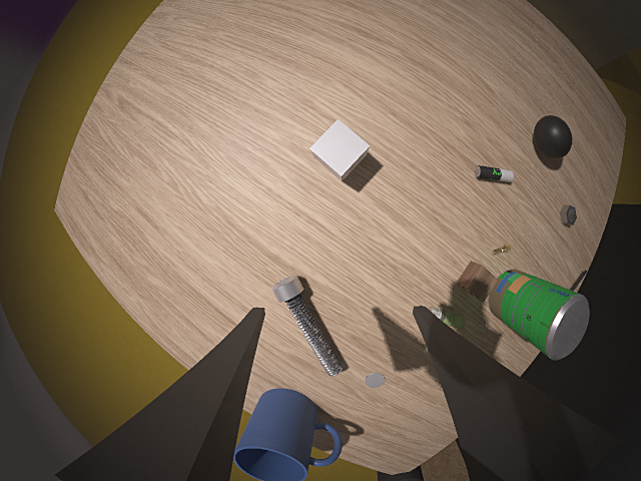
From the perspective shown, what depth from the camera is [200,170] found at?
0.895ft

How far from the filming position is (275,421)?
231 mm

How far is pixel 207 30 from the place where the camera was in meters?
0.250

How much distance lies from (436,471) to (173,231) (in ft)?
5.743

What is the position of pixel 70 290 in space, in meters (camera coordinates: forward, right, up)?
(1.164, -1.861, -0.369)

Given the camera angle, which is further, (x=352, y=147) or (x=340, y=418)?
(x=340, y=418)

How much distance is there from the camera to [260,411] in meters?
0.252

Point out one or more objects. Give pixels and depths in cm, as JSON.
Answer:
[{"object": "block", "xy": [477, 281], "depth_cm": 22.7}, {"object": "bolt", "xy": [306, 323], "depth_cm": 25.6}, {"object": "battery", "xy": [449, 318], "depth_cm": 25.0}, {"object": "can", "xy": [540, 312], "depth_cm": 15.8}, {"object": "coin", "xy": [375, 380], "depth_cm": 27.9}, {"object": "cube", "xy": [340, 149], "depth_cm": 21.8}]

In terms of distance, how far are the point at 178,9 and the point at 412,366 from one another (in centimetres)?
66.6

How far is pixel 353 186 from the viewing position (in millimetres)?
259

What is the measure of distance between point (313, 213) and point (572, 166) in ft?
1.277

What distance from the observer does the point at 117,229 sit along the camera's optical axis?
0.296 meters

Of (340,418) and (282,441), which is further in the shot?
(340,418)

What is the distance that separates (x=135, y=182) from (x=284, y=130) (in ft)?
0.758

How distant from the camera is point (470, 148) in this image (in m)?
0.240

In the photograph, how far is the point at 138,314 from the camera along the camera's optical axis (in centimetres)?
30.8

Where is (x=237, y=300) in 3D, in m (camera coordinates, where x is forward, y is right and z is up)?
(0.286, -0.100, -0.072)

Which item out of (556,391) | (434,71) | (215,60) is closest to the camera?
(434,71)
